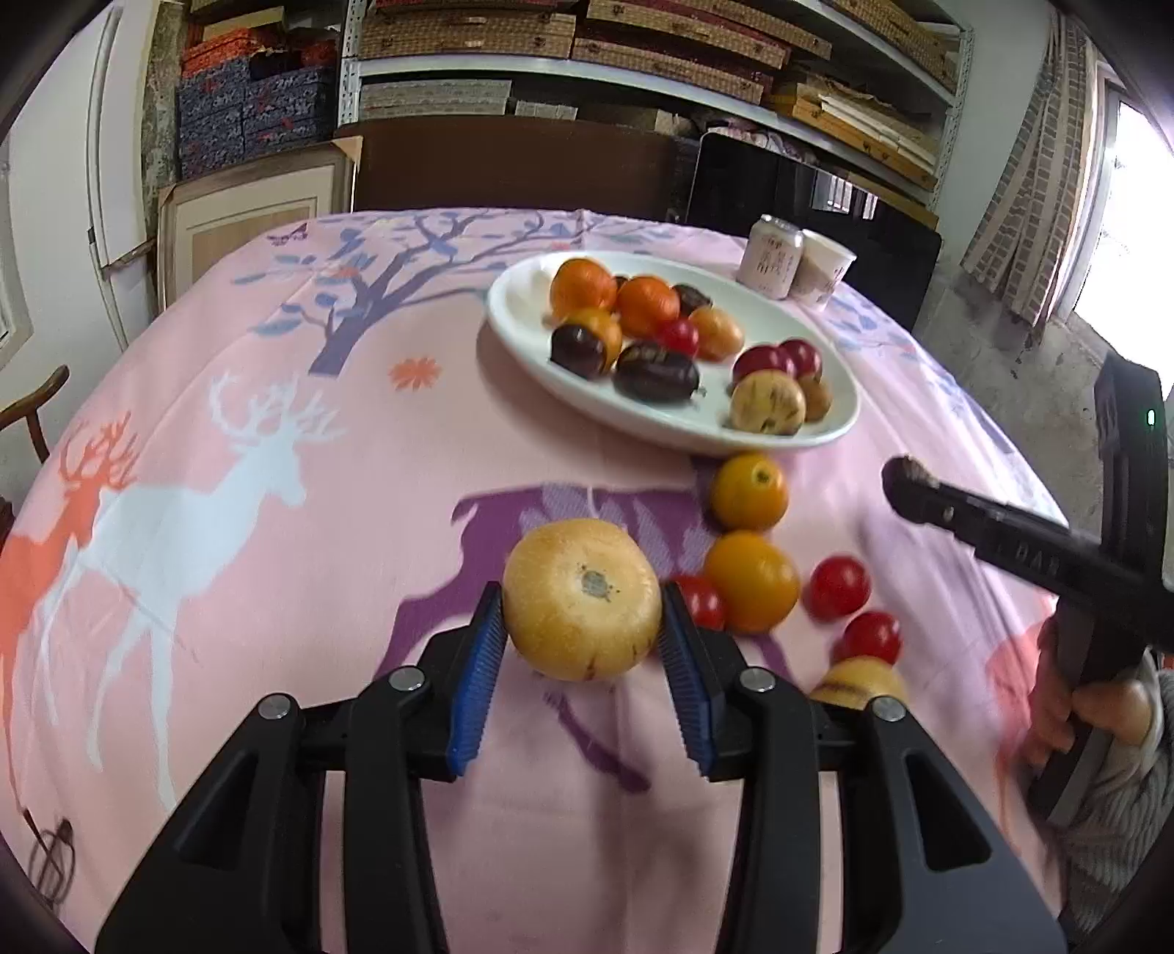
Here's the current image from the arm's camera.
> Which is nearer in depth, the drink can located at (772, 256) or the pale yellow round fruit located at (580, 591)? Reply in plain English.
Of the drink can located at (772, 256) and the pale yellow round fruit located at (580, 591), the shallower in depth is the pale yellow round fruit.
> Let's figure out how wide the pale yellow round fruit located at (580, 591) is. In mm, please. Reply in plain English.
The physical width of the pale yellow round fruit located at (580, 591) comes out to 37 millimetres.
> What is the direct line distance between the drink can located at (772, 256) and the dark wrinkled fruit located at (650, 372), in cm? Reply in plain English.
A string stretched from the drink can located at (772, 256) to the dark wrinkled fruit located at (650, 372) would measure 31.5 centimetres.
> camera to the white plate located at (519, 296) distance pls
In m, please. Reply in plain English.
Measured from the camera, the white plate located at (519, 296) is 0.290 metres away.
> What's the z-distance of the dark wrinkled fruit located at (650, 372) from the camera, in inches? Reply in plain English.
Looking through the camera, the dark wrinkled fruit located at (650, 372) is about 9.2 inches away.
